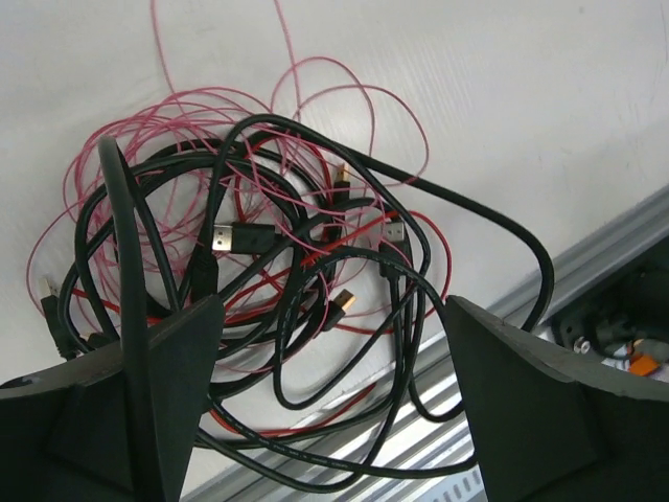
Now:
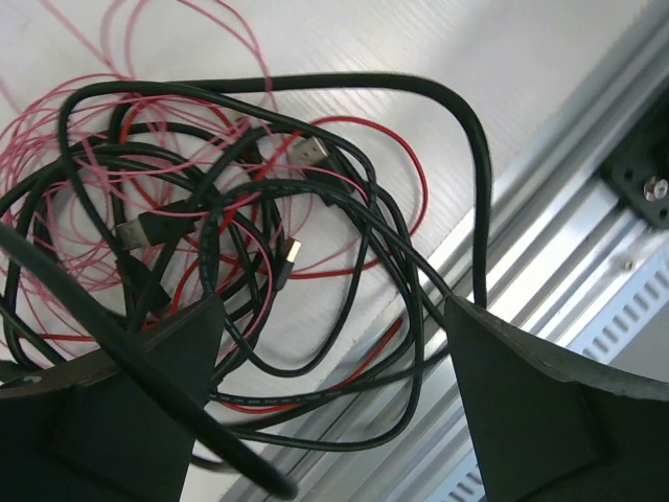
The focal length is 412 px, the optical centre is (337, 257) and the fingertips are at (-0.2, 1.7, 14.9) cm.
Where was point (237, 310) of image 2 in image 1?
[263, 334]
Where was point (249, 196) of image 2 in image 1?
[331, 246]
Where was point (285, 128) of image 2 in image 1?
[390, 208]
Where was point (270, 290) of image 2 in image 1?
[318, 329]
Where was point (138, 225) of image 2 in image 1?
[229, 231]
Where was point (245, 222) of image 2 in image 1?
[322, 266]
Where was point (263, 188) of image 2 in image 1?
[348, 246]
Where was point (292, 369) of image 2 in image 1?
[289, 401]
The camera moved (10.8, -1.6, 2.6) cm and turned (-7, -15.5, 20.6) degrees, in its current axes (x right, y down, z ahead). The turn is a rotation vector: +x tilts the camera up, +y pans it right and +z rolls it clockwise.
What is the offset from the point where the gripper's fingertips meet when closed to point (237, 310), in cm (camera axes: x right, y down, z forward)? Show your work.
Same point in image 1: (263, 334)
Lens distortion: small
Without the rotation = (263, 334) rotated by (7, 15.5, -20.6) degrees = (396, 284)
Disparity in x = 396 - 237 = 159 px
Pixels from centre = 396 - 337 = 59 px
Depth = (focal length · move right - pixels from centre · move ahead) / disparity = (412 · 10.8 - 59 · 2.6) / 159 = (4449.6 - 153.4) / 159 = 4296.2 / 159 = 27.0 cm
Right of the camera = (x - centre x) · depth / focal length = (237 - 337) · 27.0 / 412 = -6.6 cm
Down from the camera = (y - centre y) · depth / focal length = (310 - 257) · 27.0 / 412 = 3.5 cm
From the fingertips = (right, down, depth) - fingertips = (-6.6, 3.5, 27.0) - (-0.2, 1.7, 14.9) = (-6.4, 1.8, 12.1) cm
Between the fingers? no
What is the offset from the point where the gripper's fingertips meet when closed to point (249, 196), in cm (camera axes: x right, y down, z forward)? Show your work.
Same point in image 1: (331, 246)
Lens distortion: small
Without the rotation = (331, 246) rotated by (7, 15.5, -20.6) degrees = (430, 177)
Disparity in x = 430 - 249 = 181 px
Pixels from centre = 430 - 337 = 93 px
Depth = (focal length · move right - pixels from centre · move ahead) / disparity = (412 · 10.8 - 93 · 2.6) / 181 = (4449.6 - 241.8) / 181 = 4207.8 / 181 = 23.2 cm
Right of the camera = (x - centre x) · depth / focal length = (249 - 337) · 23.2 / 412 = -5.0 cm
Down from the camera = (y - centre y) · depth / focal length = (196 - 257) · 23.2 / 412 = -3.4 cm
From the fingertips = (right, down, depth) - fingertips = (-5.0, -3.4, 23.2) - (-0.2, 1.7, 14.9) = (-4.8, -5.1, 8.3) cm
Between the fingers? no
